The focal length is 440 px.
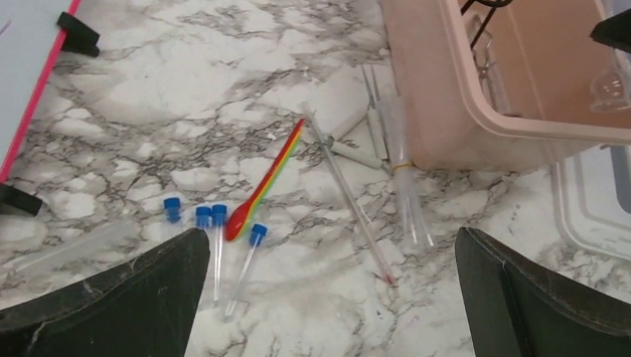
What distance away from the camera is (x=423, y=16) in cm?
42.1

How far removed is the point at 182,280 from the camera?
0.128m

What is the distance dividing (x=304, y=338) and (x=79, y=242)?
189mm

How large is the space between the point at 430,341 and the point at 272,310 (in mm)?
154

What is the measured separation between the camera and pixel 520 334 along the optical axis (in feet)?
0.301

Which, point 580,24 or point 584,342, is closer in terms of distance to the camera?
point 584,342

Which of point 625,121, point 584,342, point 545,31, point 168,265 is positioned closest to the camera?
point 584,342

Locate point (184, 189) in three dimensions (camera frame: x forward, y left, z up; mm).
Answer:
(386, 112, -10)

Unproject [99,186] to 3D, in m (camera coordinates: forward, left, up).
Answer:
(0.367, 0.173, -0.007)

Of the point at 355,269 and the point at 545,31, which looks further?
the point at 545,31

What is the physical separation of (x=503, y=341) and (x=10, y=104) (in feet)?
1.196

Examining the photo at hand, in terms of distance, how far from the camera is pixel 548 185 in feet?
1.711

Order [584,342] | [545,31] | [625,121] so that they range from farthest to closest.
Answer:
1. [545,31]
2. [625,121]
3. [584,342]

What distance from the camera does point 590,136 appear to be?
0.359 meters

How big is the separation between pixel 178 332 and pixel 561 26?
1.741 feet

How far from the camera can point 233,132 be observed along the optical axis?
1.379 feet

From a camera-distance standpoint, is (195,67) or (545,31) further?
(545,31)

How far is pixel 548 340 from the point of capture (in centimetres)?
7.8

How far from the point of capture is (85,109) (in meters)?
0.387

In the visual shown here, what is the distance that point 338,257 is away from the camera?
405mm

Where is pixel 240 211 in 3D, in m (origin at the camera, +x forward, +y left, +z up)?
(0.385, 0.064, -0.029)

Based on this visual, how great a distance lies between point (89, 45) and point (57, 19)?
0.028 metres
